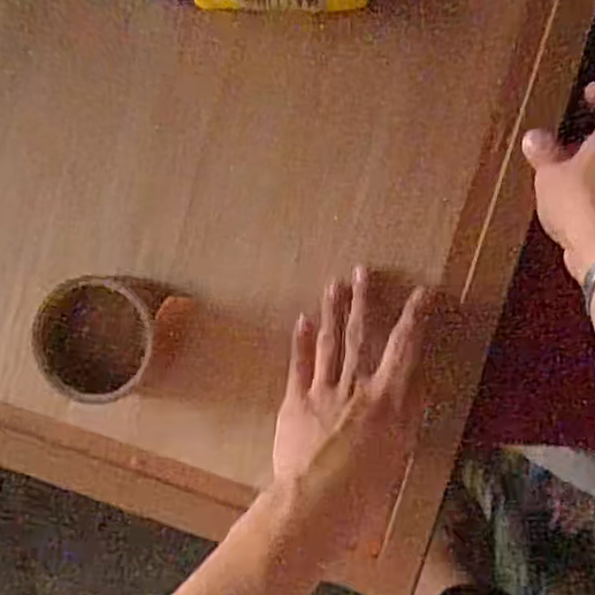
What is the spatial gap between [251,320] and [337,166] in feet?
0.411

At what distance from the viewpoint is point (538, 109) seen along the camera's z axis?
492mm

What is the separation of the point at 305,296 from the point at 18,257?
0.219m

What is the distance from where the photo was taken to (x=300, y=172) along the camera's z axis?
514 mm

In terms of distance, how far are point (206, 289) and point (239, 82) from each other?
0.150 m

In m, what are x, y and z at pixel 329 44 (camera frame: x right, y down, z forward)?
(0.023, -0.177, 0.506)

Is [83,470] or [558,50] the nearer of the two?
[558,50]

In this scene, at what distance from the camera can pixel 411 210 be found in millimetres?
509

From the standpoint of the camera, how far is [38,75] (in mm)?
540

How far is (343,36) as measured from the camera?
505 mm

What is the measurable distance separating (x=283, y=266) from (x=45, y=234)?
182mm

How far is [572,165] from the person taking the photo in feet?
1.426

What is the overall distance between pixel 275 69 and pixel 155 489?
1.039 feet

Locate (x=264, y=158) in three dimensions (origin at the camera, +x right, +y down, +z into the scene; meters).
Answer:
(-0.024, -0.099, 0.516)

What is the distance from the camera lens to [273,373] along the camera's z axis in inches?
20.17

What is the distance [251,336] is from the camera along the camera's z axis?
516mm

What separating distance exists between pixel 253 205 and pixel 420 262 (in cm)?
12.5

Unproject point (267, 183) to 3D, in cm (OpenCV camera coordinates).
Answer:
(-2.1, -8.1, 51.6)

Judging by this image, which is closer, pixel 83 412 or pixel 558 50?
pixel 558 50

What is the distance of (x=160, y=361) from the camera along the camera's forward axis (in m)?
0.528
